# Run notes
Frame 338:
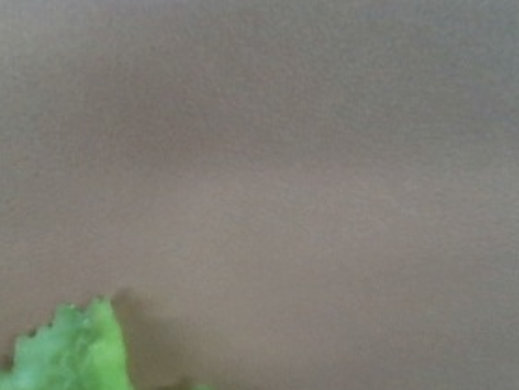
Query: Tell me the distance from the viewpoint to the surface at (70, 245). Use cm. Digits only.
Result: 13.7
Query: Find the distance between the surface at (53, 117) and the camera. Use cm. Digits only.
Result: 13.2
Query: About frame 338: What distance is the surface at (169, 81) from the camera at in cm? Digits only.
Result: 13.2
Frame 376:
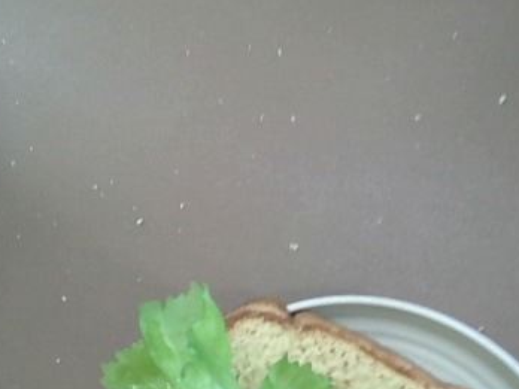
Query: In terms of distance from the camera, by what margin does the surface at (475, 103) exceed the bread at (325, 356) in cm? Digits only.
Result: 4.8
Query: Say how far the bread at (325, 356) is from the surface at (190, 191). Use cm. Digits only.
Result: 13.1
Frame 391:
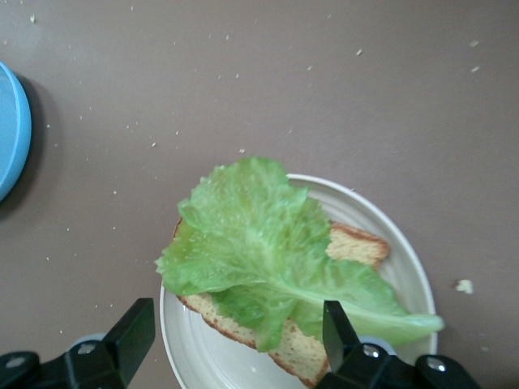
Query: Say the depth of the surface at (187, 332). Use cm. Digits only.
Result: 25.8
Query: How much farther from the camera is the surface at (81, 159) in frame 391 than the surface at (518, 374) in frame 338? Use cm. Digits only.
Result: 17.7
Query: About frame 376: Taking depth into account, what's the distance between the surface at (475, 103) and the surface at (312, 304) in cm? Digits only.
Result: 12.7
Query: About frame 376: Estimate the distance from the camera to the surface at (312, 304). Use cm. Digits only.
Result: 24.8
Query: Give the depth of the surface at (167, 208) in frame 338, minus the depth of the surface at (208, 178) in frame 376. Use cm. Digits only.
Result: -18.4
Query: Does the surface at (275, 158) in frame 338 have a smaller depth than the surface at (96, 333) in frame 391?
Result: Yes.
